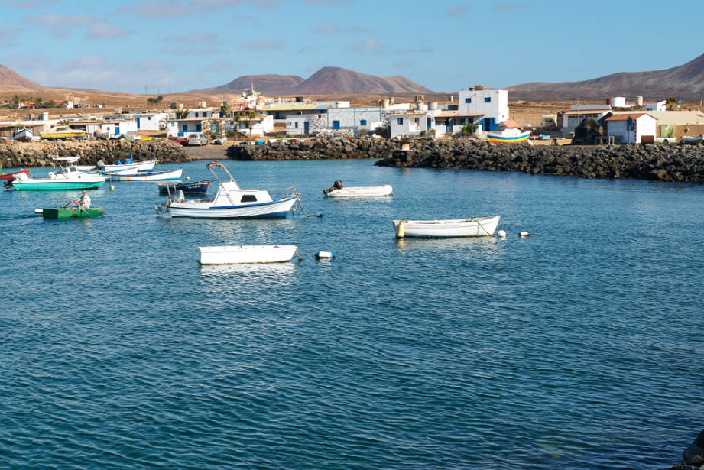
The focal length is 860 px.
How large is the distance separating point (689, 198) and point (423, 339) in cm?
5470

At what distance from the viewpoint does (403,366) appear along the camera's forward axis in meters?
27.8

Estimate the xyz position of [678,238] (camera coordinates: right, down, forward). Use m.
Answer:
(19.40, 0.26, 55.60)

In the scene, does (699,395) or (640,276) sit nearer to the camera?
(699,395)

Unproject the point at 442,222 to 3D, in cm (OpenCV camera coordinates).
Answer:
(544, -74, 5485)

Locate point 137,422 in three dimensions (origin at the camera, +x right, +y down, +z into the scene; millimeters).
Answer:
(-5607, 4916, 21923)

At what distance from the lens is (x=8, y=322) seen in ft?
107

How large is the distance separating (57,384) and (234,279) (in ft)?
59.6

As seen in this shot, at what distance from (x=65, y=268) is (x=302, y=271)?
42.0 ft

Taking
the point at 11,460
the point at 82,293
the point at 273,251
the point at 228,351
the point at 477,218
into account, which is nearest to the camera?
the point at 11,460

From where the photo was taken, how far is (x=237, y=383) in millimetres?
25521

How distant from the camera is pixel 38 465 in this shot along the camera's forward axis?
1893 centimetres

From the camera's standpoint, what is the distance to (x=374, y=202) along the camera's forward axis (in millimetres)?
77712

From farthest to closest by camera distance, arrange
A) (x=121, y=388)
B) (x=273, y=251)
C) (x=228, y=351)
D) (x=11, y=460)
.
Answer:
(x=273, y=251) > (x=228, y=351) > (x=121, y=388) > (x=11, y=460)

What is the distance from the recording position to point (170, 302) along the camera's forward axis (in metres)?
36.9

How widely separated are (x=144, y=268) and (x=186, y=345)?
16.5 m

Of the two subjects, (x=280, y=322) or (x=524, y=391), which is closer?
(x=524, y=391)

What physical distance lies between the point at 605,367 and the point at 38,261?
31.8m

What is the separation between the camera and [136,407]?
22998 millimetres

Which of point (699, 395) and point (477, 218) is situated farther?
point (477, 218)

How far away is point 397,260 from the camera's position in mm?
48584

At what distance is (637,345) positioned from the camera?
101 feet

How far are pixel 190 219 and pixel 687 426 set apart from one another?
148 ft
